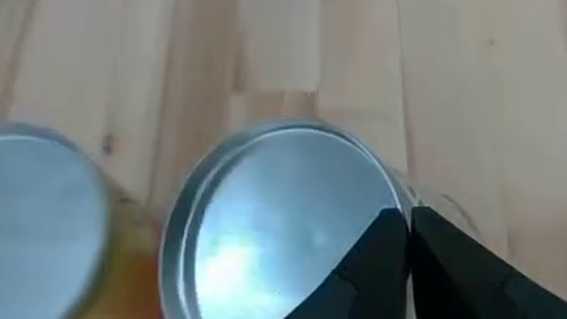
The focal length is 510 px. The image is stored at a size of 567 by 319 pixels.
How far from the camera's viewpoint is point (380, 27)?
26.9 centimetres

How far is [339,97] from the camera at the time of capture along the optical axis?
0.26m

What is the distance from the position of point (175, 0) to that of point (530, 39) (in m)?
0.20

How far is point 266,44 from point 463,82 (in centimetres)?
10.6

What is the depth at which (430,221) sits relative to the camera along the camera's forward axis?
96 mm

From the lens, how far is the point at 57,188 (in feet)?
0.49

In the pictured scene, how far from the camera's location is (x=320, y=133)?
138mm

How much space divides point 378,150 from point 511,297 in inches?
7.17

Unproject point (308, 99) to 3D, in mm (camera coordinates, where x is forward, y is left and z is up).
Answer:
(258, -13, 31)

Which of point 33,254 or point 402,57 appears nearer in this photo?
point 33,254

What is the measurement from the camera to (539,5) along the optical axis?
26.2 centimetres

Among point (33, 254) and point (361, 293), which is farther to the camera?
point (33, 254)

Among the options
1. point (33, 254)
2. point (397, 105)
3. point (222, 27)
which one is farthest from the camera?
point (222, 27)

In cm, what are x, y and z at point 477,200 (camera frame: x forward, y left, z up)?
(22.8, -9.1, -2.0)

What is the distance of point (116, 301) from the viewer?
0.498 ft

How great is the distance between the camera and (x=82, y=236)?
14.2cm

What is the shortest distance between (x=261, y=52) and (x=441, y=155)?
0.11m

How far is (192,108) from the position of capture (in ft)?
0.87

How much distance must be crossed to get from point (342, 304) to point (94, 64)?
249 mm

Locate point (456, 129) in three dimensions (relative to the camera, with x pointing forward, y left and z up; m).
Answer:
(0.242, -0.086, 0.015)

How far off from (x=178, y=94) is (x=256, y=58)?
1.73 inches

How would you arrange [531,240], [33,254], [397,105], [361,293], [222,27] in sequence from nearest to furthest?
[361,293] → [33,254] → [531,240] → [397,105] → [222,27]

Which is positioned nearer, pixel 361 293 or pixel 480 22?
pixel 361 293
